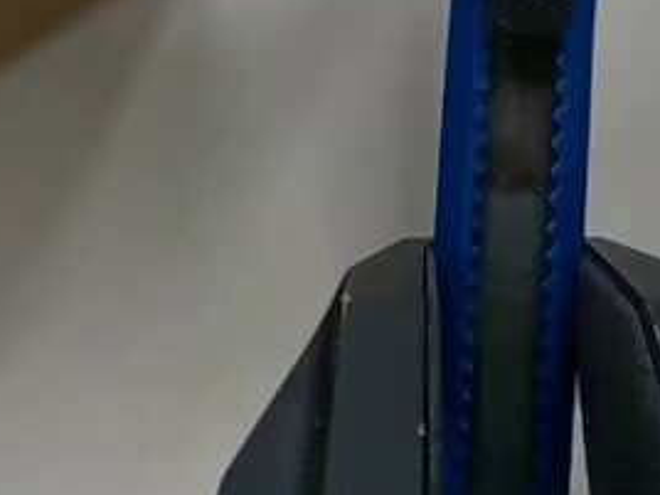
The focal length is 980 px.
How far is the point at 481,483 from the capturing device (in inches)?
3.50

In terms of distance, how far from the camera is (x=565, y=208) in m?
0.091

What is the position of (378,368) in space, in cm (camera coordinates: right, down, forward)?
(0.4, 0.9, 7.1)

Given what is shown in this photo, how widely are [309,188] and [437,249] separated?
34mm

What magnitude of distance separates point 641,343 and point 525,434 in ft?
0.062

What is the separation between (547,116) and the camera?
0.301 feet

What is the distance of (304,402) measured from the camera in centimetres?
7.2

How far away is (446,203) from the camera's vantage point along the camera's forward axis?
0.092m

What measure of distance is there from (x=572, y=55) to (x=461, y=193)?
17 millimetres

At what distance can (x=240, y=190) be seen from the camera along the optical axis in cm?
12.7

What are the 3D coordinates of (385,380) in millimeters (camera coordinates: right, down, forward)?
(4, 9, 70)

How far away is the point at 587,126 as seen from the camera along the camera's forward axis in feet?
0.302

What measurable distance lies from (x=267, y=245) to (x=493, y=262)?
0.040 m

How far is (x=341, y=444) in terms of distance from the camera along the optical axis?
0.217 ft

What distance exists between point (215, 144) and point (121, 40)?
21mm

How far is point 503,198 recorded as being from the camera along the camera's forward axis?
91 millimetres

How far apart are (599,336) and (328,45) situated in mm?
61

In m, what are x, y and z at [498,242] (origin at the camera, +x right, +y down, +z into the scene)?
(0.016, 0.000, 0.090)
